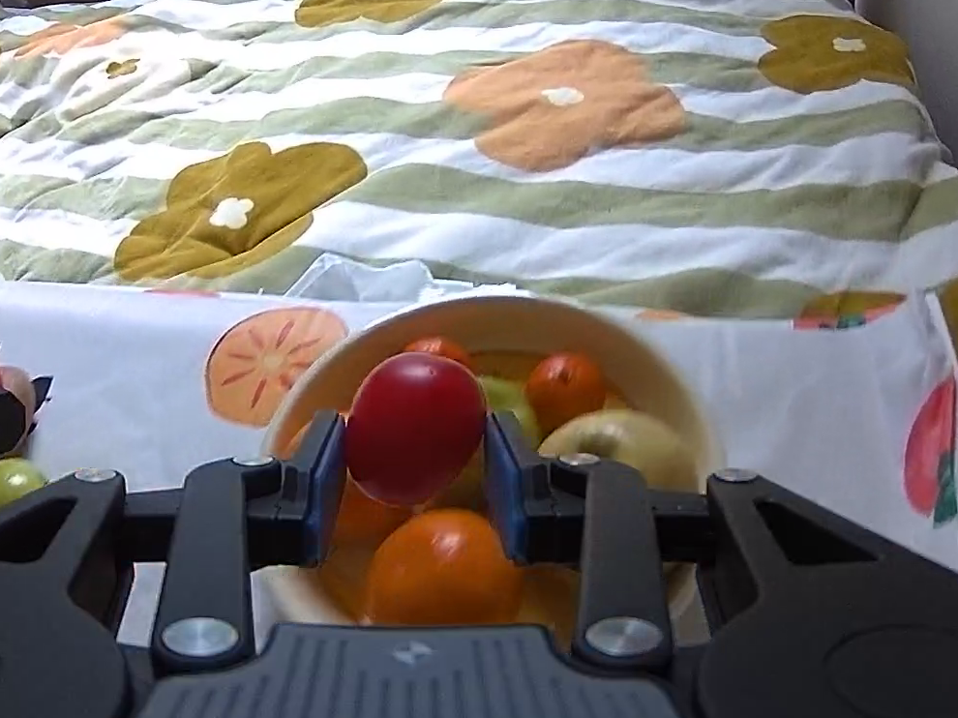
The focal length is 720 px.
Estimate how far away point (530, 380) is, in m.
0.319
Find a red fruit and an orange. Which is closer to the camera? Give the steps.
Red fruit: pixel (418, 415), depth ≈ 13.5 cm
Orange: pixel (439, 573), depth ≈ 23.6 cm
Comparison: 13.5 < 23.6
Closer: red fruit
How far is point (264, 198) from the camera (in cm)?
79.9
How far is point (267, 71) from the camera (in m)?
1.031
